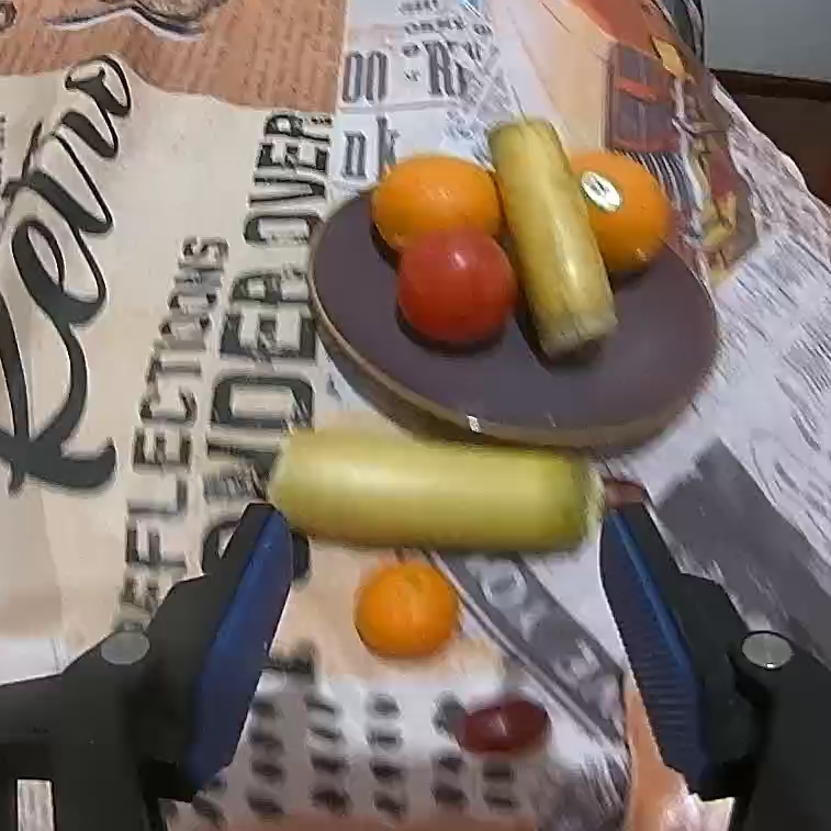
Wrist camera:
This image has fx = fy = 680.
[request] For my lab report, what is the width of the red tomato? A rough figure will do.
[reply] 5 centimeters.
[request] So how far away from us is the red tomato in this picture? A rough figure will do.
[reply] 26 centimeters.
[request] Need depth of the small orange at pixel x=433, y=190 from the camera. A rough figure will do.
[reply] 30 centimeters.
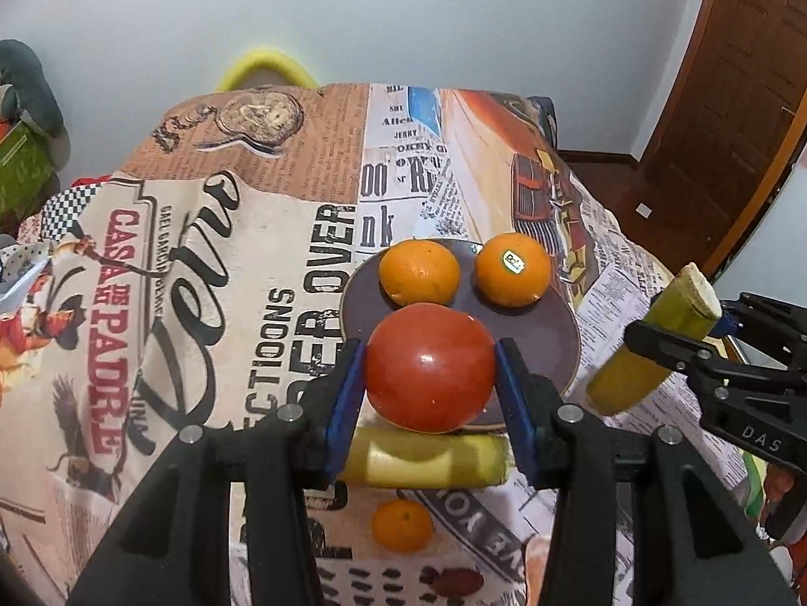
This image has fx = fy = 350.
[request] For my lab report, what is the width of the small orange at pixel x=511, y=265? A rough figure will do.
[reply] 6 centimeters.
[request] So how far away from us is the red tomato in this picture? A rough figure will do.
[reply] 10 centimeters.
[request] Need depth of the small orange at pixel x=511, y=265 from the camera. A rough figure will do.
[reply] 27 centimeters.
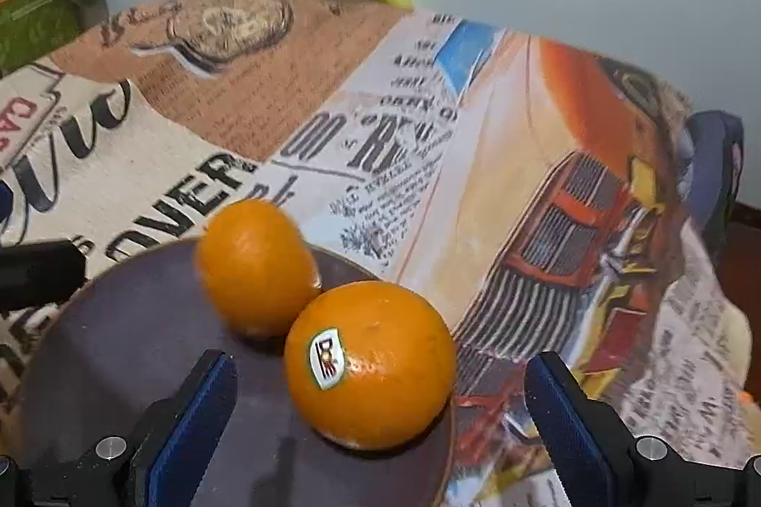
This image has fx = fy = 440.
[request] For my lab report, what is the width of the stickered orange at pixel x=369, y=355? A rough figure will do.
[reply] 6 centimeters.
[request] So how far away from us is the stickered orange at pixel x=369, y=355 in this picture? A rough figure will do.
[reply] 15 centimeters.
